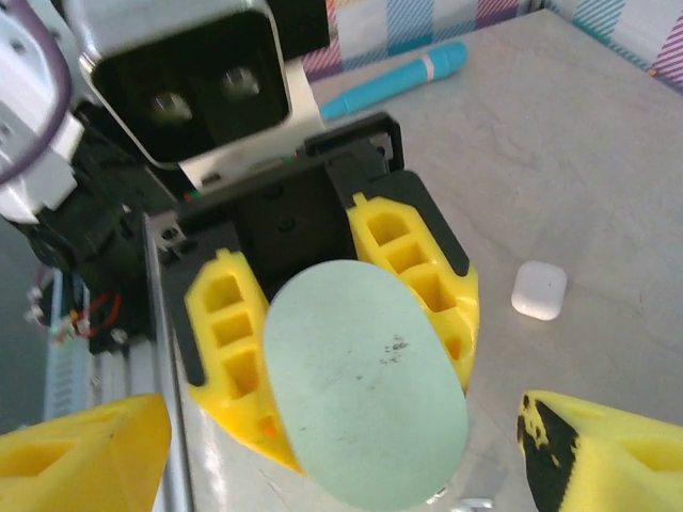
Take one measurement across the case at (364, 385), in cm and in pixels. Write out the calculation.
Physical size ≈ 3.8 cm
Opposite edges: (281, 418), (446, 354)
Size in pixels = √((446 - 281)² + (418 - 354)²) = 177 px
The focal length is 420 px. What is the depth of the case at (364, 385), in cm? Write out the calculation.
Distance = focal length × physical size / size in pixels = 420 × 3.8 / 177 = 9.0 cm
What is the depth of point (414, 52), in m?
0.708
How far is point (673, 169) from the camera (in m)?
0.484
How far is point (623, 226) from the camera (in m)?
0.448
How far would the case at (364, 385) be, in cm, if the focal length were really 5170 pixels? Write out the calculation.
Distance = focal length × physical size / size in pixels = 5170 × 3.8 / 177 = 111.0 cm
